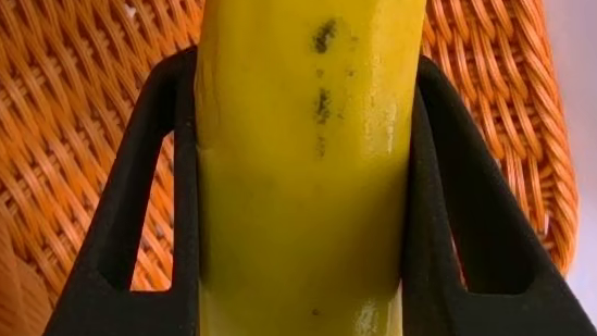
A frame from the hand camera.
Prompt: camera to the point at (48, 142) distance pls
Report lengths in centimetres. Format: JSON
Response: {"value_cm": 19.5}

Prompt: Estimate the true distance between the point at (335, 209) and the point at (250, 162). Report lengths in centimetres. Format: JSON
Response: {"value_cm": 1.3}

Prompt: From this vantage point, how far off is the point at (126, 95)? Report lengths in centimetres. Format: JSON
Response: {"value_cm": 21.0}

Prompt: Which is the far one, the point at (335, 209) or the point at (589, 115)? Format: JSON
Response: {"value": "point at (589, 115)"}

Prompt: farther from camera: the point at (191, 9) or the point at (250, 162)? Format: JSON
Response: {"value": "point at (191, 9)"}

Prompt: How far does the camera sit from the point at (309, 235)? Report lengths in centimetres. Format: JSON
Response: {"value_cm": 9.8}

